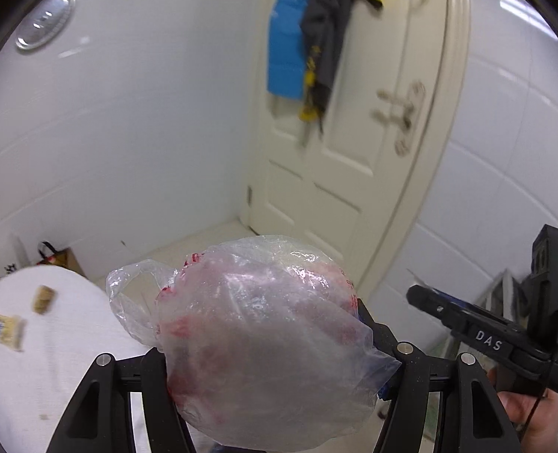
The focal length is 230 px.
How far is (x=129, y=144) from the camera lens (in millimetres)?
652

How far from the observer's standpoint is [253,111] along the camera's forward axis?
0.811 metres

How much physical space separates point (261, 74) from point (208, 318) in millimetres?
913

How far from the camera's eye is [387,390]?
0.190 feet

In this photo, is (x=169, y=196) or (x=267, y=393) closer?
(x=267, y=393)

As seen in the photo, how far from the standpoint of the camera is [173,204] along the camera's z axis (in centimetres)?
84.3

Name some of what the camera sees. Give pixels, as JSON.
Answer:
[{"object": "small brown wrapper", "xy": [43, 299]}, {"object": "white-covered table", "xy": [61, 354]}, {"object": "cream door", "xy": [342, 150]}, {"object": "crumpled clear plastic bag", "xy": [261, 317]}]

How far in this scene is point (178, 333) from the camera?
0.210 feet

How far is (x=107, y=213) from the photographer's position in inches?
27.99

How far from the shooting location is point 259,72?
736 millimetres

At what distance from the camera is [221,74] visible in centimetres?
68.4

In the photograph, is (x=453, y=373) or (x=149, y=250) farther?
(x=149, y=250)

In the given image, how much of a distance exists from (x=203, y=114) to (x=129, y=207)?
44.6 centimetres

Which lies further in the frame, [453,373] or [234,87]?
[234,87]

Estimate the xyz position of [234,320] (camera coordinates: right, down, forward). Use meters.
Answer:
(-0.013, 0.027, 0.063)

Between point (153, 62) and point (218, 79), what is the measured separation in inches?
9.89

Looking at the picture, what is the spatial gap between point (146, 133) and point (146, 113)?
7.2cm

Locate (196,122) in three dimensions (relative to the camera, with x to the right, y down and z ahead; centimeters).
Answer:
(-29.7, -37.5, 73.5)
